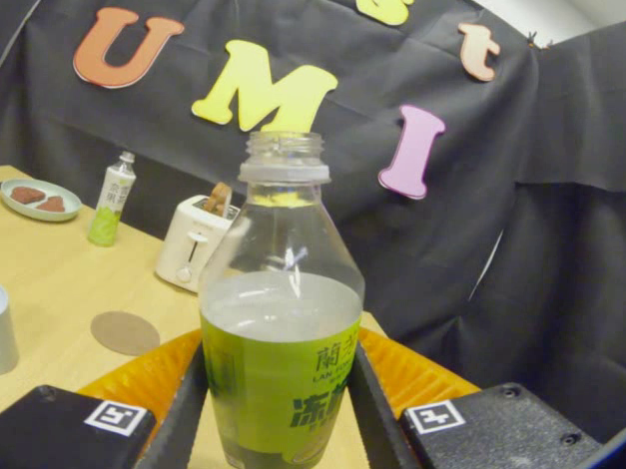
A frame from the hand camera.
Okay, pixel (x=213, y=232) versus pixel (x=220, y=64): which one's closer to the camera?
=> pixel (x=213, y=232)
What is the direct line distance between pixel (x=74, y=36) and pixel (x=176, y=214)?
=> 779mm
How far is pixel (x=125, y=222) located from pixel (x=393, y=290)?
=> 809mm
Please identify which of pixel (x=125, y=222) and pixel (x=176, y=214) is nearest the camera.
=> pixel (x=176, y=214)
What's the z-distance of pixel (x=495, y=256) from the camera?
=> 948mm
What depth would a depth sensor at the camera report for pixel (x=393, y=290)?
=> 962mm
